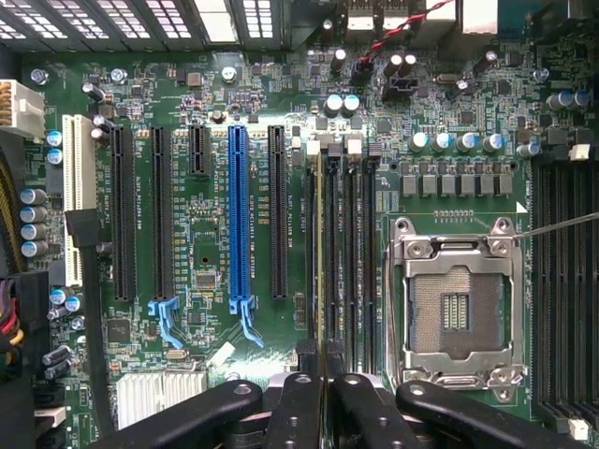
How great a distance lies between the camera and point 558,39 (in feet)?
0.652

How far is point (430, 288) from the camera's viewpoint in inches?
7.78

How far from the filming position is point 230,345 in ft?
0.651

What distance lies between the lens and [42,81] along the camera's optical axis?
0.192 meters

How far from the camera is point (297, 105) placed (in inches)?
7.78

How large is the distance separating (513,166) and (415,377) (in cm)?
12.7

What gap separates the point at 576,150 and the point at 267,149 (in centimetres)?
15.7

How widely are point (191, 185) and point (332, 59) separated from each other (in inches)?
4.02

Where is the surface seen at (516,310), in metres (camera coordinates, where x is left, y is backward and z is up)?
(-0.119, -0.200, -0.044)

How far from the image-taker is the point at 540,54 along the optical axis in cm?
20.1

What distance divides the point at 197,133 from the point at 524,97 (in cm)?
17.9

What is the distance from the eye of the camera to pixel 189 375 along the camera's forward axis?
192mm

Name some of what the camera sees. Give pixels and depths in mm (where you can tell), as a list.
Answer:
- ram (319, 253)
- empty CPU socket (459, 310): 198 mm

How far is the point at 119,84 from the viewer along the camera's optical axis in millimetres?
195

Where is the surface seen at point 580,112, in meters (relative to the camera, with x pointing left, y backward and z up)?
(-0.156, -0.202, 0.065)
